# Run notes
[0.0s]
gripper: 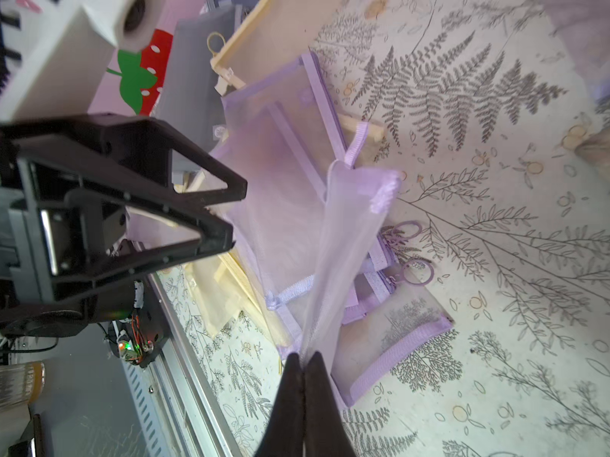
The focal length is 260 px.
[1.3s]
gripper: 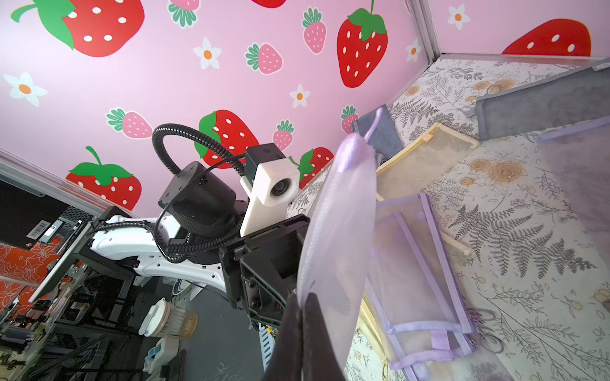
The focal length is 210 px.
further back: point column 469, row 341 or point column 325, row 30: point column 325, row 30
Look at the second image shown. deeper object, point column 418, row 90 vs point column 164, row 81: point column 418, row 90
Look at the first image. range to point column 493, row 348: 17.9 cm
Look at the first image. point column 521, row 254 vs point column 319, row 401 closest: point column 319, row 401
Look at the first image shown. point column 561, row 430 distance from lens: 15.7 cm
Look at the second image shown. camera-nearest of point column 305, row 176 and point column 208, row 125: point column 208, row 125
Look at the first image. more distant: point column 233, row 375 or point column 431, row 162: point column 233, row 375
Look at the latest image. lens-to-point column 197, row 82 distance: 54.4 cm
